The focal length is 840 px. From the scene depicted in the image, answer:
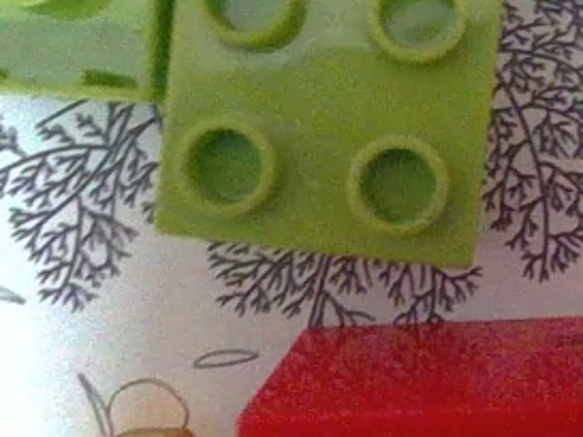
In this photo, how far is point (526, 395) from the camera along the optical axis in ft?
0.224

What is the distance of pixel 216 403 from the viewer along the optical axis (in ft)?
0.346

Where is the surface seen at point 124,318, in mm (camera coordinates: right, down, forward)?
(-20, 12, 107)

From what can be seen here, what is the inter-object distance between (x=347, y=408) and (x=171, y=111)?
0.033 metres

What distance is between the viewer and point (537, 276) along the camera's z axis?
96 millimetres

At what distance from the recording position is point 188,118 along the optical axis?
0.271 feet

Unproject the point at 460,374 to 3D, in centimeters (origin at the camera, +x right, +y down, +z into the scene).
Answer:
(1.6, 1.4, 7.7)

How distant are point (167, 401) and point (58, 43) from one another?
0.145ft

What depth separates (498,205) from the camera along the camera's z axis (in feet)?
0.317

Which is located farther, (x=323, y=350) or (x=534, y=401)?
(x=323, y=350)

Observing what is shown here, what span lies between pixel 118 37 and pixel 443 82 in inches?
1.50

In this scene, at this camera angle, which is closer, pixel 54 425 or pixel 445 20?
pixel 445 20

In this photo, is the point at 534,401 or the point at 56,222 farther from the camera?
the point at 56,222

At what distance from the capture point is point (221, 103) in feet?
0.268

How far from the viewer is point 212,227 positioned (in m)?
0.083

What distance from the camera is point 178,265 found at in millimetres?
105

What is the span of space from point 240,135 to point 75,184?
3.2cm

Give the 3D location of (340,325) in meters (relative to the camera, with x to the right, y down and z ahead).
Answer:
(0.006, 0.013, 0.102)

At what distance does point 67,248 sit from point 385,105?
0.157ft

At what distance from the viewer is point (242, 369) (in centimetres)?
10.4
